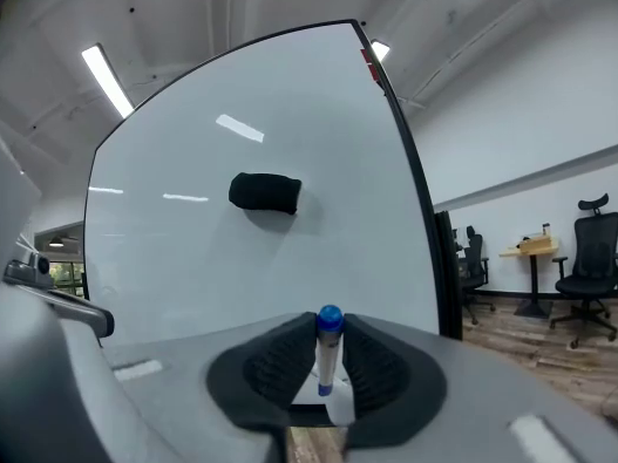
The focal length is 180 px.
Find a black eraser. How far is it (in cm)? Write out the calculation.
Position in the image: (252, 190)
Opposite edges: (262, 208), (266, 173)
Apparent span = √((266 − 262)² + (208 − 173)²) = 35 px
Physical span ≈ 5.2 cm
Depth = focal length × physical span ÷ apparent span = 180 × 5.2 ÷ 35 = 26.7 cm
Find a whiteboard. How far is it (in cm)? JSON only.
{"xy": [180, 264], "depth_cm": 28.8}
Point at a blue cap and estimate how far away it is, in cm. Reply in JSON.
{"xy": [331, 315], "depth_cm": 10.1}
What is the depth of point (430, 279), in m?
0.255
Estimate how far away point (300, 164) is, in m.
0.287
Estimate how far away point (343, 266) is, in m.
0.266
